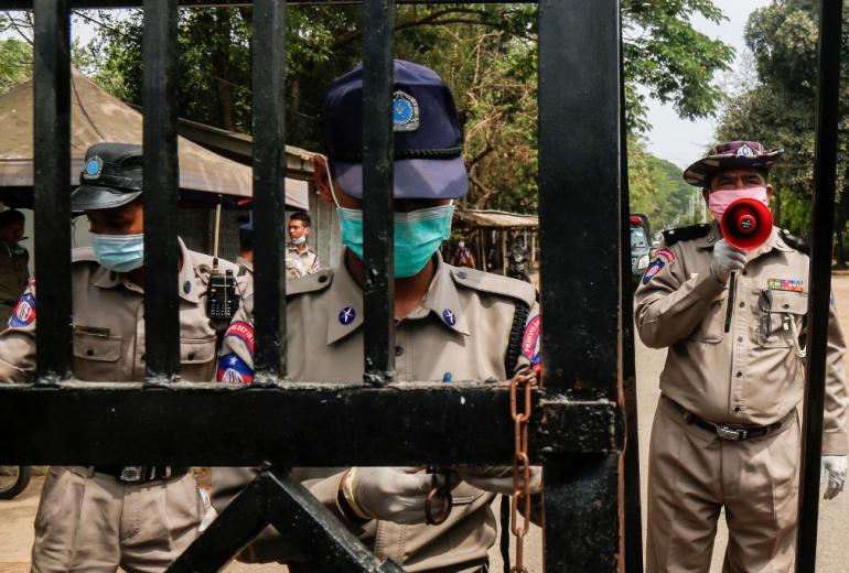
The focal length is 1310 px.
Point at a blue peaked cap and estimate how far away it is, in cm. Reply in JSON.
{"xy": [411, 133], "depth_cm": 186.1}
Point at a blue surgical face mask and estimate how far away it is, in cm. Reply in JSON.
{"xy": [407, 234], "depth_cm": 190.6}
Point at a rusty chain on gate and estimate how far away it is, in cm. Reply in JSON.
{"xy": [519, 463], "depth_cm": 148.0}
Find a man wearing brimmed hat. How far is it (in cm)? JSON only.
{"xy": [425, 330], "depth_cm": 209.6}
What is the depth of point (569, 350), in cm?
147.5
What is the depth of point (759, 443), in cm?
328.6
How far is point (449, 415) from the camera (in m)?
1.495
